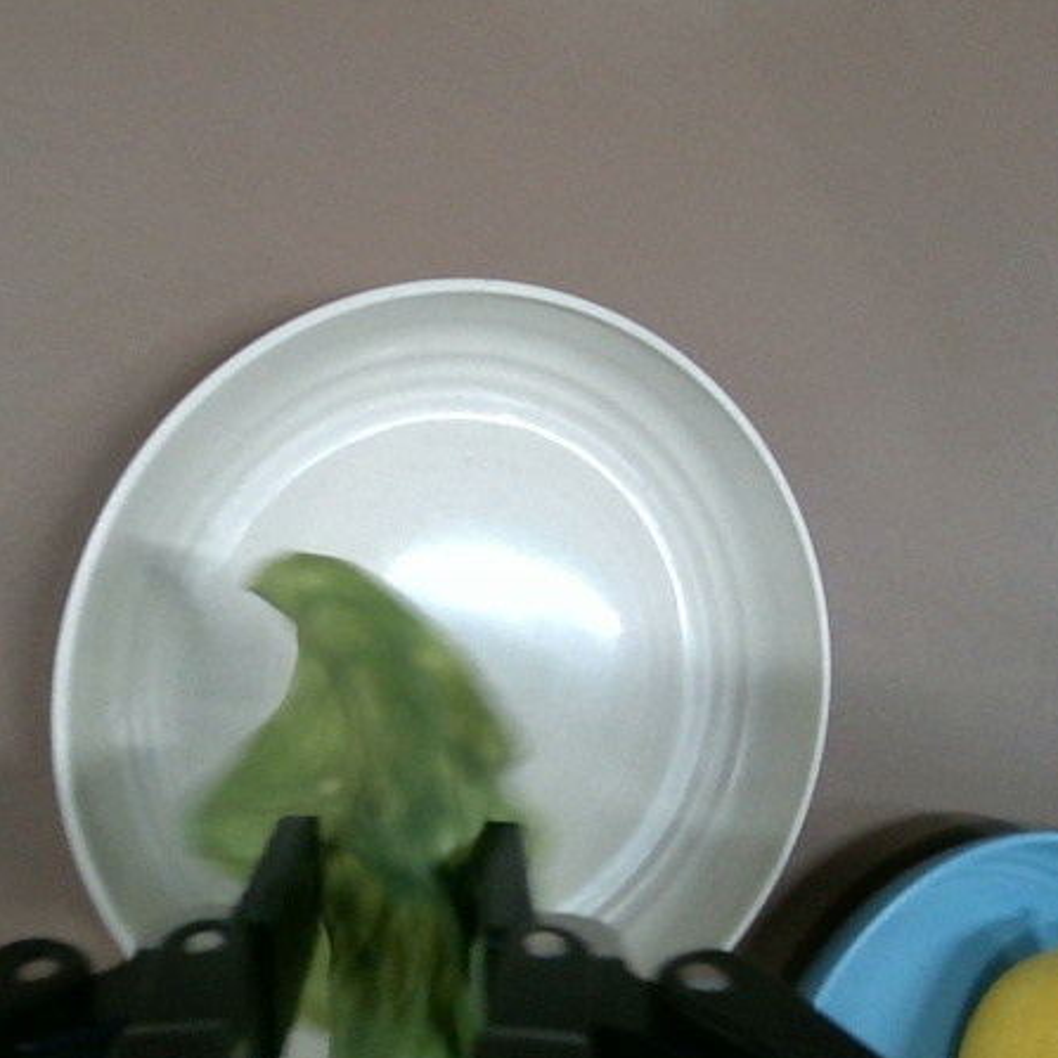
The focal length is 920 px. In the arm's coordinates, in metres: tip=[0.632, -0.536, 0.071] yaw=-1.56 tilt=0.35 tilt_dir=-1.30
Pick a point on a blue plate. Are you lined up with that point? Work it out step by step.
Blue plate: at (905, 971)
Spot straight below the gripper: (399, 901)
Offset right in the picture ~ 0.181 m
Offset up in the picture ~ -0.072 m
Picture right, in the arm's axes = (cos(yaw), sin(yaw)) = (cos(-1.56), sin(-1.56)) = (0.011, -1.000)
Picture up, in the arm's axes = (-sin(yaw), cos(yaw)) = (1.000, 0.011)
Move = offset right * picture right + offset up * picture up = 0.181 * (0.011, -1.000) + (-0.072) * (1.000, 0.011) = (-0.070, -0.182) m
New position = tip + move = (0.632, -0.536) + (-0.070, -0.182) = (0.562, -0.718) m
Length of the move = sqrt((-0.070)**2 + (-0.182)**2) = 0.195 m
Lined up (within 0.02 m)? 0.195 >= 0.02, so no
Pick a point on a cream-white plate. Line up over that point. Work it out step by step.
Cream-white plate: at (493, 443)
Spot straight below the gripper: (399, 901)
Offset right in the picture ~ 0.045 m
Offset up in the picture ~ 0.091 m
Picture right, in the arm's axes = (cos(yaw), sin(yaw)) = (cos(-1.56), sin(-1.56)) = (0.011, -1.000)
Picture up, in the arm's axes = (-sin(yaw), cos(yaw)) = (1.000, 0.011)
Move = offset right * picture right + offset up * picture up = 0.045 * (0.011, -1.000) + 0.091 * (1.000, 0.011) = (0.091, -0.044) m
New position = tip + move = (0.632, -0.536) + (0.091, -0.044) = (0.723, -0.580) m
Length of the move = sqrt(0.091**2 + (-0.044)**2) = 0.101 m
Already lined up (within 0.02 m)? 0.101 >= 0.02, so no
